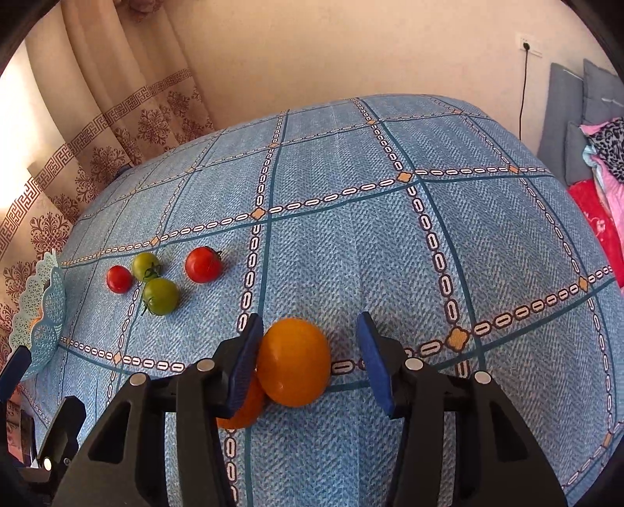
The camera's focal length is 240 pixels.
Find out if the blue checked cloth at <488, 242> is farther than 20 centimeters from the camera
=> No
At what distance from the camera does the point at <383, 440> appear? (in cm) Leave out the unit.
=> 8.8
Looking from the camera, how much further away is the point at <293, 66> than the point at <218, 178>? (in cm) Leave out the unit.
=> 47.4
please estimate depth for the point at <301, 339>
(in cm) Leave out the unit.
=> 10.3
